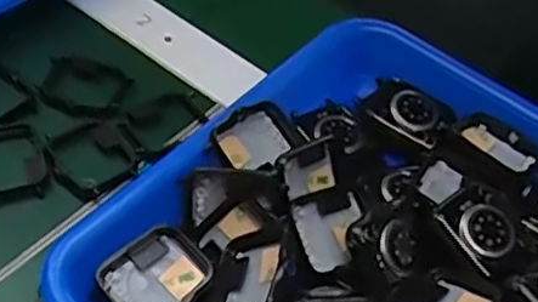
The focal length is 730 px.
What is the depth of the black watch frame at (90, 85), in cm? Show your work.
Endpoints: (42, 81), (120, 108)
True span ≈ 4.5 cm
Span in the image = sqrt((120 - 42)^2 + (108 - 81)^2) = 83 px
Depth = focal length * true span / span in the image = 730 * 4.5 / 83 = 39.6 cm
